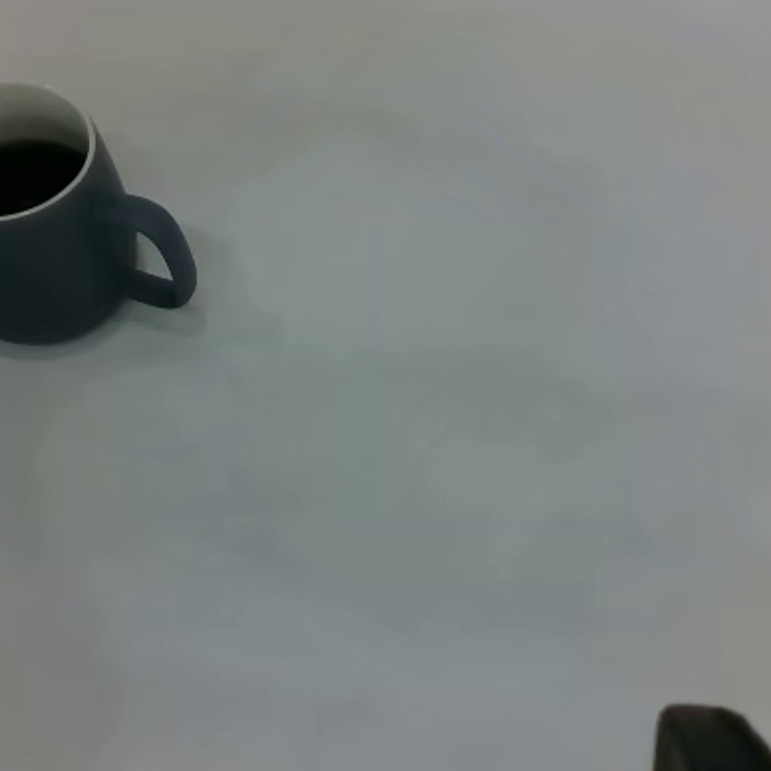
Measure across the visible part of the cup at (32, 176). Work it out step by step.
Actual size: about 11.6 cm
Edges: (4, 83), (80, 336)
Size in the image = sqrt((80 - 4)^2 + (336 - 83)^2) = 264 px
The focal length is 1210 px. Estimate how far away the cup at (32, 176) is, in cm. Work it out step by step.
Depth = focal length * actual size / size in the image = 1210 * 11.6 / 264 = 53.2 cm
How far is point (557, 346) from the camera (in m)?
0.574
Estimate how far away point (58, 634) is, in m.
0.497
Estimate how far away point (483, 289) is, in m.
0.590
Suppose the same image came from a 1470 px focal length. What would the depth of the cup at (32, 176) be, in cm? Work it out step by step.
Depth = focal length * actual size / size in the image = 1470 * 11.6 / 264 = 64.6 cm
